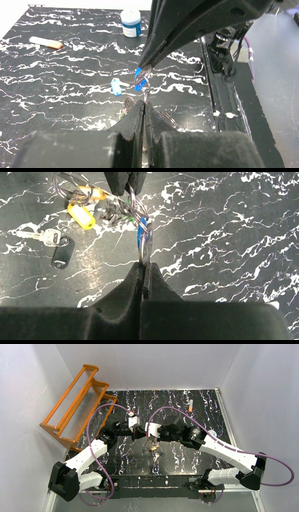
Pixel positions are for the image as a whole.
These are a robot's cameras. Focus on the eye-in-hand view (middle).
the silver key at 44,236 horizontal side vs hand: left
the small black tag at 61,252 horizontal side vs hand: left
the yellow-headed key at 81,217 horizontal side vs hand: left
